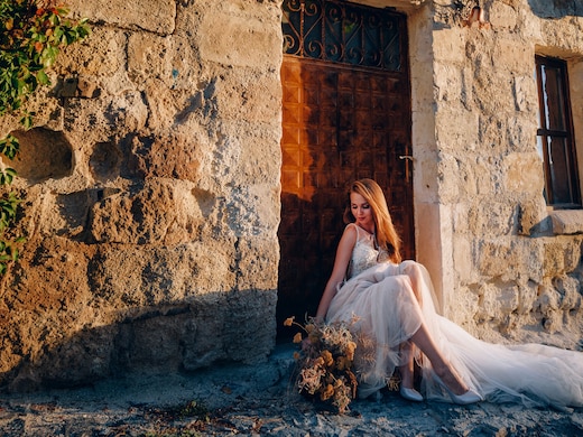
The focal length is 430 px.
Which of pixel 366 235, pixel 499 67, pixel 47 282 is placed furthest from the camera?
pixel 499 67

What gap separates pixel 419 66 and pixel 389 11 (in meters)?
0.51

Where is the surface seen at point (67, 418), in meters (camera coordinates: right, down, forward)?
(-0.97, 0.87, 1.88)

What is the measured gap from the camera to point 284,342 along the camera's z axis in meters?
2.81

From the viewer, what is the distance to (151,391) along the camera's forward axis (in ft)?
7.12

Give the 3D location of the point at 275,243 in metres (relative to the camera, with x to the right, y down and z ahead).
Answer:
(-0.09, 0.15, 2.50)

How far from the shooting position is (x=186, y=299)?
2.29 m

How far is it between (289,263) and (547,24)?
9.86 ft

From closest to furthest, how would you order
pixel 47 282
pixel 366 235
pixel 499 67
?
pixel 47 282, pixel 366 235, pixel 499 67

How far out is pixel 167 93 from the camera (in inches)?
93.1

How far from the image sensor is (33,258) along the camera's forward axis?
2.09m

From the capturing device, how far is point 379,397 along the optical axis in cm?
224

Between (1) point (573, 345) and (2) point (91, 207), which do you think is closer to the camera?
(2) point (91, 207)

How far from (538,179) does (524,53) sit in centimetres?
103

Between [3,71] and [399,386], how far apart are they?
8.17ft

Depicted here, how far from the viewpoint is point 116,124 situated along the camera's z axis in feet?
7.36

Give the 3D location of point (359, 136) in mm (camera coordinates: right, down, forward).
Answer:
(500, -606, 3148)

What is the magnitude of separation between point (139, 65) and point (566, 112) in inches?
146

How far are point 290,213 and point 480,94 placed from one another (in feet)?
5.65

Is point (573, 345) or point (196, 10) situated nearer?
point (196, 10)

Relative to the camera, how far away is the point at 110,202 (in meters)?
2.18

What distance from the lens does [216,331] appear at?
2.35 m

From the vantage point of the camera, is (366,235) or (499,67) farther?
(499,67)
